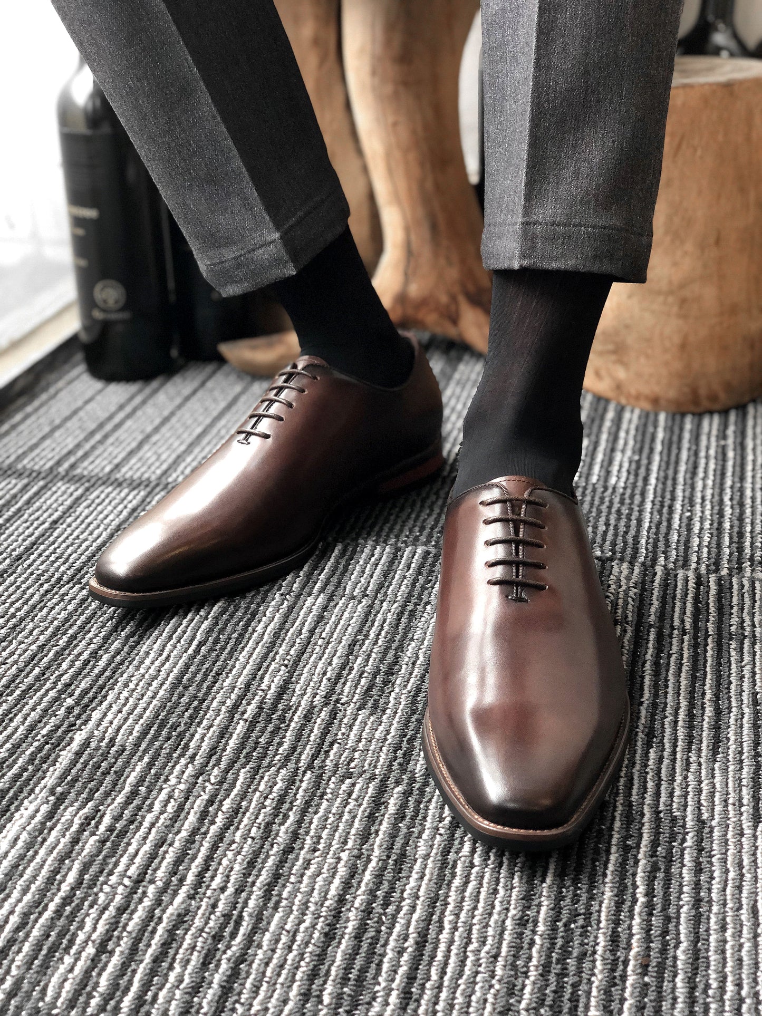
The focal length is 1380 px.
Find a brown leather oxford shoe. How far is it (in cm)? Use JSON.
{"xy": [521, 668], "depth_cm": 68.4}
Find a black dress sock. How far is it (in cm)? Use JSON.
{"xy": [532, 378], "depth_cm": 76.6}
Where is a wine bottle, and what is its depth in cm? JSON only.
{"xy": [113, 240], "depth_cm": 110.6}
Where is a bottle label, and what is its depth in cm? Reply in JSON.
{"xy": [97, 229], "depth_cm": 110.2}
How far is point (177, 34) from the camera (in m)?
0.747
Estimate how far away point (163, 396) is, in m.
1.139
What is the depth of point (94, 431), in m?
1.066
